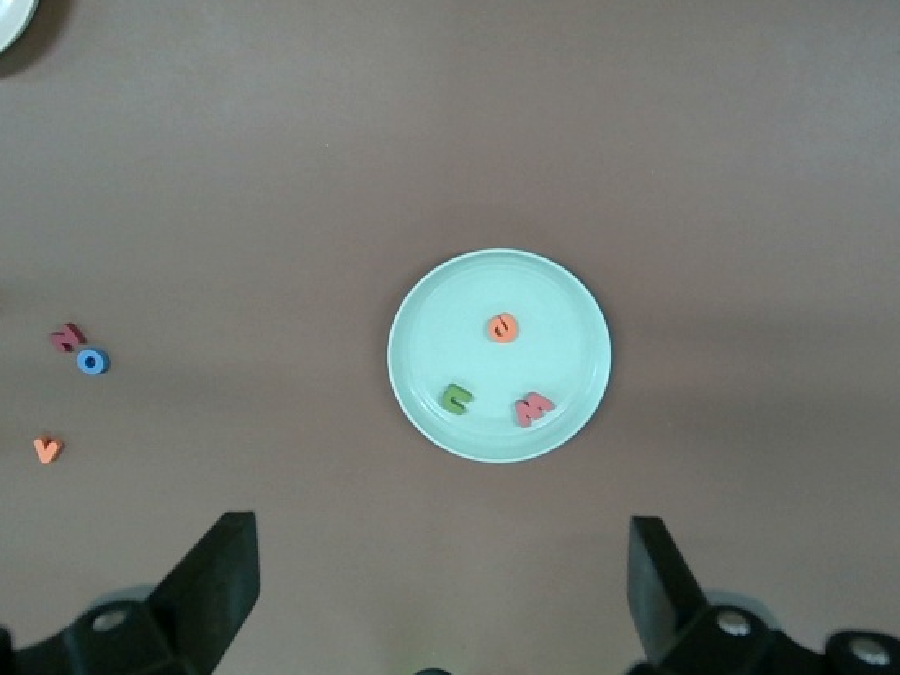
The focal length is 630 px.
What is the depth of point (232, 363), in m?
0.596
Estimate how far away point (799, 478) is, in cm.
60.8
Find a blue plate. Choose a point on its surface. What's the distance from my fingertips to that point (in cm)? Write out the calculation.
Where the fingertips would meet: at (449, 530), depth ~ 16.4 cm
Blue plate: at (441, 345), depth ~ 58.1 cm
Ahead = object depth - fingertip depth = 58.1 - 16.4 = 41.7 cm
Right of the fingertips ~ -3.4 cm
Down from the fingertips ~ -1.8 cm
Distance = sqrt(ahead**2 + right**2 + down**2) = sqrt(41.7**2 + (-3.4)**2 + (-1.8)**2) = 41.9 cm
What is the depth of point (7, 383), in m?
0.605
